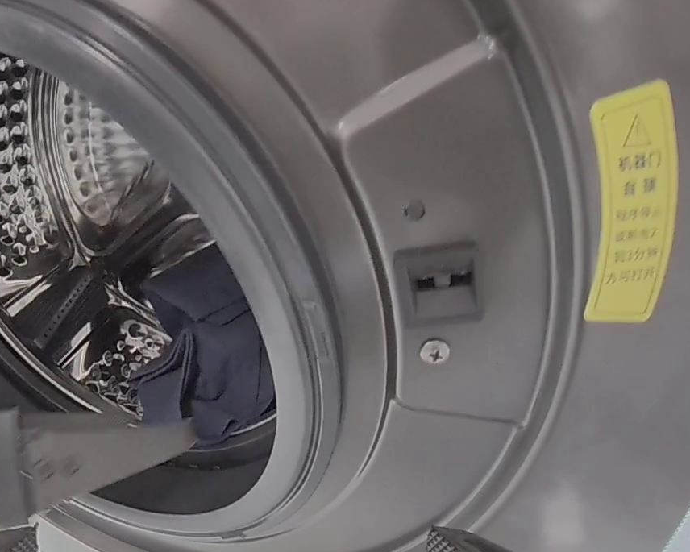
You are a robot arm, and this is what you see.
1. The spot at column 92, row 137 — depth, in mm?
The camera is 438 mm from the spot at column 92, row 137.
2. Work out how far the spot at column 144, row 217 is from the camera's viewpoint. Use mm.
About 455 mm.
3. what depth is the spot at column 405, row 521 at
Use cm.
The spot at column 405, row 521 sits about 17 cm away.
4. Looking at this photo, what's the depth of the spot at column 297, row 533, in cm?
It's about 20 cm away.
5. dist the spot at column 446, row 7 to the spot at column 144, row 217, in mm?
Roughly 452 mm.
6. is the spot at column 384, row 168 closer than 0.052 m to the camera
No
